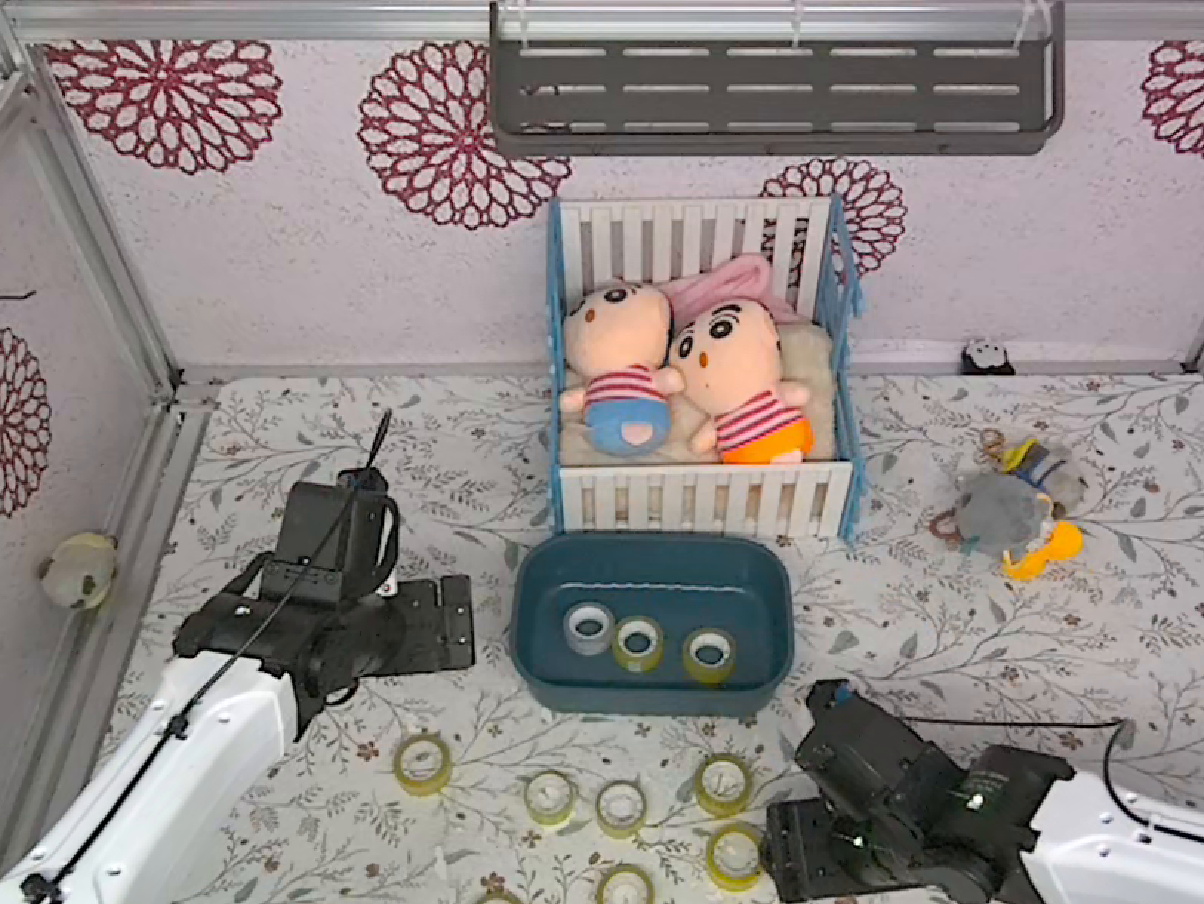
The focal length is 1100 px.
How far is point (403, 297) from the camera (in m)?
1.210
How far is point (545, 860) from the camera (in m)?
0.893
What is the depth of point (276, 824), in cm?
91.1
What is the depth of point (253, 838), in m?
0.904
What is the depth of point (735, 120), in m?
0.958
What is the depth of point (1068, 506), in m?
1.089
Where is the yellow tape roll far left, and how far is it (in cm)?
(422, 763), 94.5 cm
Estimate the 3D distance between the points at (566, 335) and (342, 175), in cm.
27.3
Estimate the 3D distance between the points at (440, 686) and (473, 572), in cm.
12.4
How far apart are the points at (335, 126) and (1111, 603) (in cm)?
87.1
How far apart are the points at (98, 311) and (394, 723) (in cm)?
56.8
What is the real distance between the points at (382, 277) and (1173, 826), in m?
0.925
